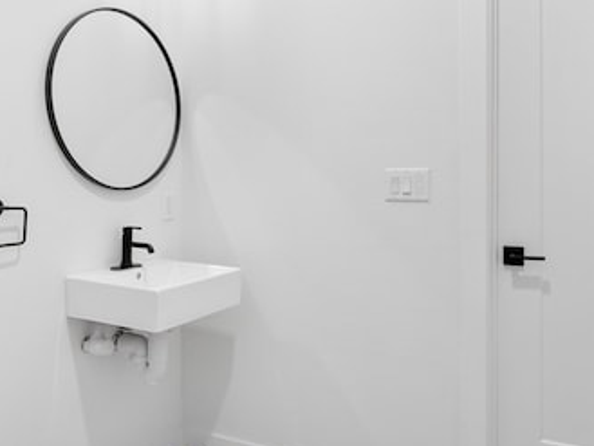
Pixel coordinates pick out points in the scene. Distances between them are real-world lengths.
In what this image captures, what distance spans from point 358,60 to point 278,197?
0.57 m

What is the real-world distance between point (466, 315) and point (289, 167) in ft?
2.59

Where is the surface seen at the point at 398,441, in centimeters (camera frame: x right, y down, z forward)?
(34, 73, 212)

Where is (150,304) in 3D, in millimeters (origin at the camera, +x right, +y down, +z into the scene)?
(-429, 235, 1807)

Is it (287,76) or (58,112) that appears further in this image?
(287,76)

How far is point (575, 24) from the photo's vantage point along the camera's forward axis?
1.83m

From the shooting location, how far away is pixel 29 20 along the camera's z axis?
5.77 feet

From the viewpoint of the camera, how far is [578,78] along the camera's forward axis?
1836 millimetres

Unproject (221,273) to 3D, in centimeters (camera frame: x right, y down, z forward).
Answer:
(-26, 17, 214)

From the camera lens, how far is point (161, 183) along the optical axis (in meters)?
2.33

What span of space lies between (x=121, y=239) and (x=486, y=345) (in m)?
1.26

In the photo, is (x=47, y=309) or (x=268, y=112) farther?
(x=268, y=112)

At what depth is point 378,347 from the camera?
213cm

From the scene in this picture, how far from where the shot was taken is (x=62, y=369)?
1.96 metres

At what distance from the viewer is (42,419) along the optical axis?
1.89m

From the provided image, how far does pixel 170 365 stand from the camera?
2.46 meters

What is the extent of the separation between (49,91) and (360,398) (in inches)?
56.5

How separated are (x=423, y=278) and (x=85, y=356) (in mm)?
1138

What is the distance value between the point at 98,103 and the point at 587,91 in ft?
5.04

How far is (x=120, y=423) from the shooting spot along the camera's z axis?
7.21 feet

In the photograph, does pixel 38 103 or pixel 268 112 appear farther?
pixel 268 112
